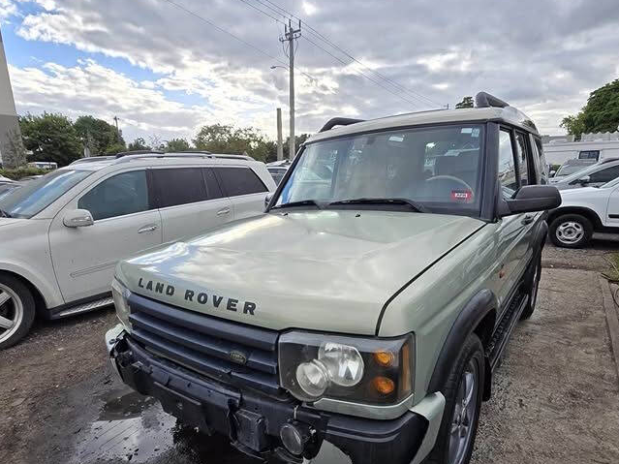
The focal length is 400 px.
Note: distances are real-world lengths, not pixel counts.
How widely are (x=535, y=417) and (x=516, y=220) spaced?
1.39 metres

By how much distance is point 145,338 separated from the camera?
1.95 meters

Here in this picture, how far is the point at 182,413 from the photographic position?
1750mm

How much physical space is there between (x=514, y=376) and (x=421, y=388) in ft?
7.22

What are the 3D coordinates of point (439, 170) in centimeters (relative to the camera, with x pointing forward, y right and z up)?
(261, 82, 37)

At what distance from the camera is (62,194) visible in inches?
165

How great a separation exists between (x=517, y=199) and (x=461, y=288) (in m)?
0.91

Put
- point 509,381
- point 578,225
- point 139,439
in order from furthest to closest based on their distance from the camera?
point 578,225
point 509,381
point 139,439

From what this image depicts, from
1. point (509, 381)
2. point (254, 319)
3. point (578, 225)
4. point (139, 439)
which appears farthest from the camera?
point (578, 225)

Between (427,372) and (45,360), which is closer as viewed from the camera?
(427,372)

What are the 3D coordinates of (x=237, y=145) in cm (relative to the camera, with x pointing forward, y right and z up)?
(4863, -876, 1010)

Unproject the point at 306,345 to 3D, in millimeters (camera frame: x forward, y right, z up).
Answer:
(1410, -13, -419)

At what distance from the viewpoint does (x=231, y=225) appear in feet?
8.93

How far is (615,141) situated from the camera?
28278 mm

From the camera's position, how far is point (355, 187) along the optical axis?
9.22 feet

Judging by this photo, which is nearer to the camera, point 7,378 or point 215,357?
point 215,357

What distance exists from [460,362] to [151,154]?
4984 millimetres

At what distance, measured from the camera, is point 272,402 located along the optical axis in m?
1.52

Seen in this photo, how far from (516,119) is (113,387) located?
3900 mm

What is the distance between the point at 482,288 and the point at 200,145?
51486 millimetres

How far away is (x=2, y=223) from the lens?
12.5ft

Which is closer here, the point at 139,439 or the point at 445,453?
the point at 445,453

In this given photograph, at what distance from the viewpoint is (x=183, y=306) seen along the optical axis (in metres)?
1.74
